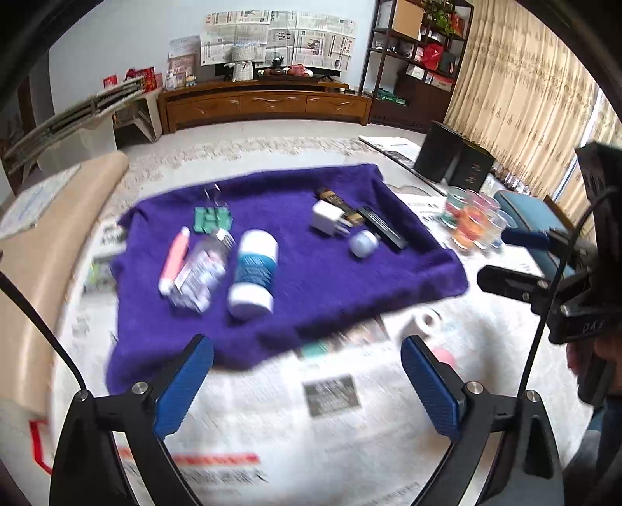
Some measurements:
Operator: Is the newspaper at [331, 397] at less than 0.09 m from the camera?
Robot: no
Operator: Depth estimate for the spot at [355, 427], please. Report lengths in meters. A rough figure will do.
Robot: Estimated at 0.15 m.
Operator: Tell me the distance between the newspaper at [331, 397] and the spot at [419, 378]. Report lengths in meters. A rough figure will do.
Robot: 0.10 m or so.
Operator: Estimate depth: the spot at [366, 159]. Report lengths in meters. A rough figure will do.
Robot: The camera is 0.44 m from the spot at [366, 159].
